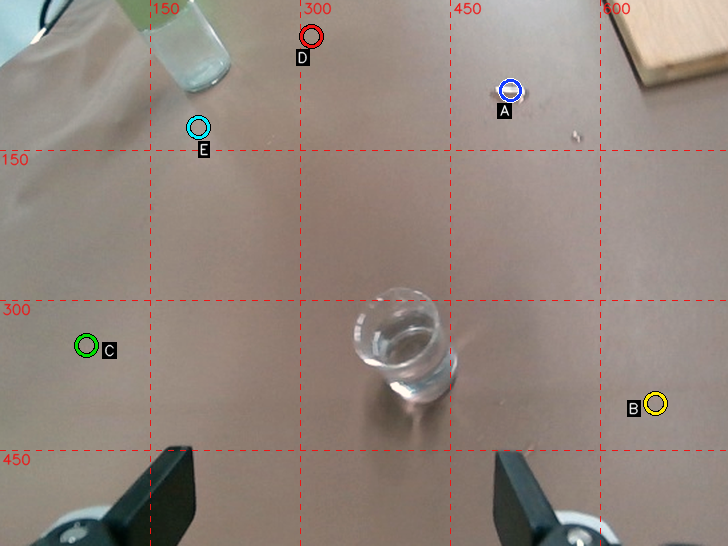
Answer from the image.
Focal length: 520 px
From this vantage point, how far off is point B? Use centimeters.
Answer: About 26.9 cm
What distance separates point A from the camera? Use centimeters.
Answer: About 44.0 cm
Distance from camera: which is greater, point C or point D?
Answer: Point D
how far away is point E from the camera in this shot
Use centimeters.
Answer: About 57.7 cm
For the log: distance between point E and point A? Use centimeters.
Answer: About 33.9 cm
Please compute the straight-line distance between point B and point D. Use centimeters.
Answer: About 52.8 cm
